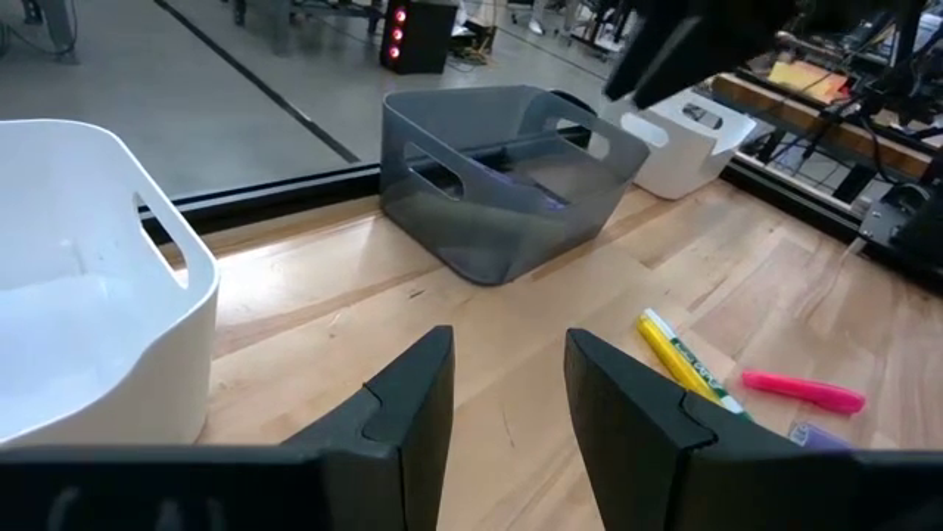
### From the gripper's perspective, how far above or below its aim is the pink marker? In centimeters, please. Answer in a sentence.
That's 13.3 cm down, gripper frame.

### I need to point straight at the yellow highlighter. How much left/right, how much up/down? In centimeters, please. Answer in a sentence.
Move the gripper 12.0 cm to the right and 10.7 cm down.

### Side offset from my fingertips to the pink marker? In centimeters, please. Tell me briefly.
Probably 23.0 cm to the right.

